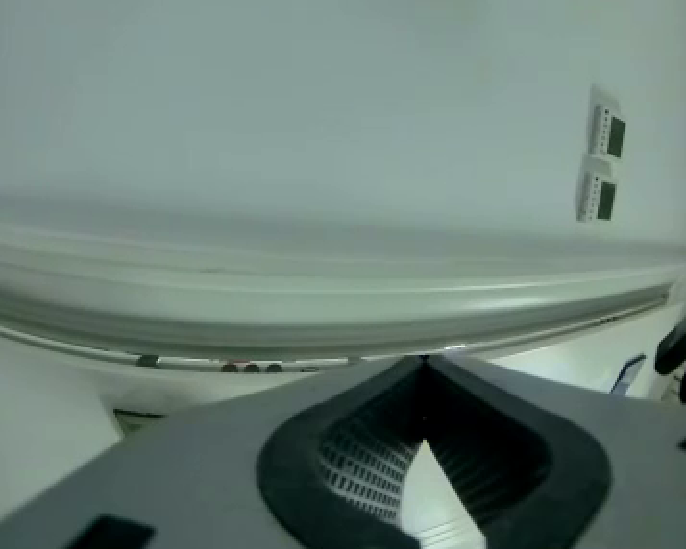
Input: How far away from the viewer does the white wall seen at (281, 6) sit in m?
Output: approximately 0.210 m
Input: Please report the distance between the lens and the surface at (644, 217). Report lengths in m.
Output: approximately 0.371 m
Input: Say the depth of the surface at (287, 85). Report lengths in m.
Output: approximately 0.242 m
